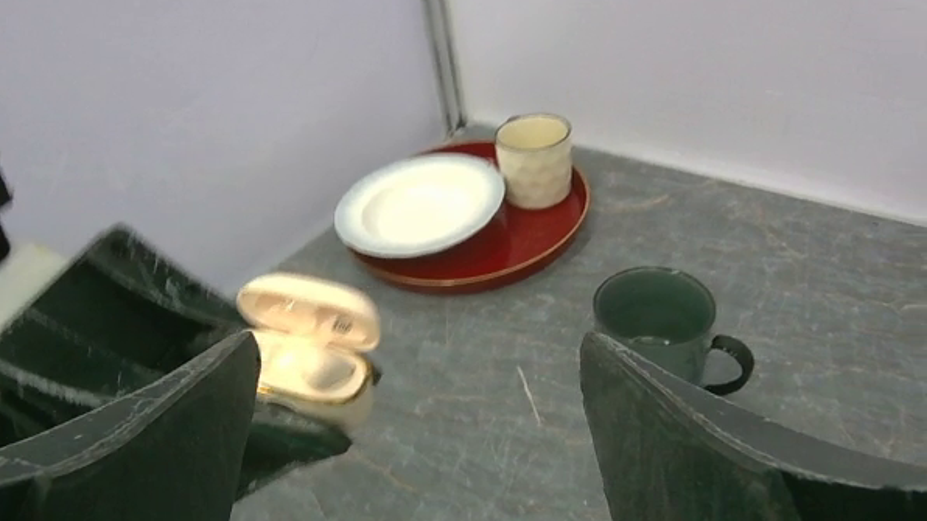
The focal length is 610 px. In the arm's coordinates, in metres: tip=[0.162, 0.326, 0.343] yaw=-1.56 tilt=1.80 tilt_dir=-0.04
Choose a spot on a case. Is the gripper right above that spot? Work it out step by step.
Case: at (316, 325)
Where the gripper would land: below the image
Gap right in the image ≈ -0.043 m
Gap up in the image ≈ 0.051 m
Image right, in the arm's axes = (cos(yaw), sin(yaw)) = (cos(-1.56), sin(-1.56)) = (0.011, -1.000)
Image up, in the arm's axes = (-sin(yaw), cos(yaw)) = (1.000, 0.011)
Move = gap right × image right + gap up × image up = -0.043 × (0.011, -1.000) + 0.051 × (1.000, 0.011) = (0.051, 0.044) m
Goal = tip + move = (0.162, 0.326) + (0.051, 0.044) = (0.213, 0.370) m
Distance to move = √(0.051² + 0.044²) = 0.067 m
Lined up (within 0.02 m)? 0.067 ≥ 0.02, so no
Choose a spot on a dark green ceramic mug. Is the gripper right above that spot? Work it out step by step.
Dark green ceramic mug: at (655, 310)
Where the gripper would land: below the image
Gap right in the image ≈ 0.146 m
Gap up in the image ≈ 0.283 m
Image right, in the arm's axes = (cos(yaw), sin(yaw)) = (cos(-1.56), sin(-1.56)) = (0.011, -1.000)
Image up, in the arm's axes = (-sin(yaw), cos(yaw)) = (1.000, 0.011)
Move = gap right × image right + gap up × image up = 0.146 × (0.011, -1.000) + 0.283 × (1.000, 0.011) = (0.285, -0.143) m
Goal = tip + move = (0.162, 0.326) + (0.285, -0.143) = (0.447, 0.183) m
Distance to move = √(0.285² + (-0.143)²) = 0.319 m
Lined up (within 0.02 m)? 0.319 ≥ 0.02, so no
